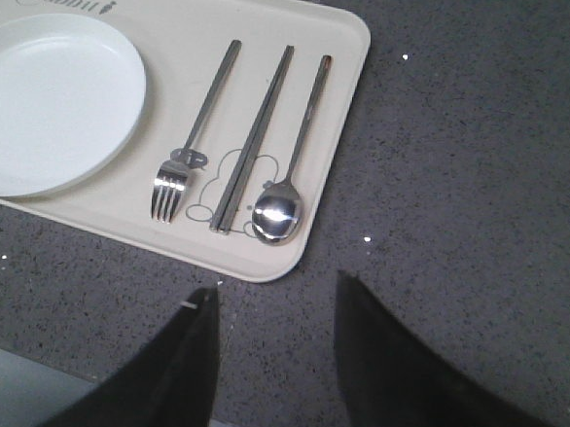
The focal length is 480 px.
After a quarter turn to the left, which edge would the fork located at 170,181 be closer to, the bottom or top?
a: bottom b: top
a
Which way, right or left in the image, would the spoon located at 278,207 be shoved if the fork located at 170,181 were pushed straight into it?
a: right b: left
a
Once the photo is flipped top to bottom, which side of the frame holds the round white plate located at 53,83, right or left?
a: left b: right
a
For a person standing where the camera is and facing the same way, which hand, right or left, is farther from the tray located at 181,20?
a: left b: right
b
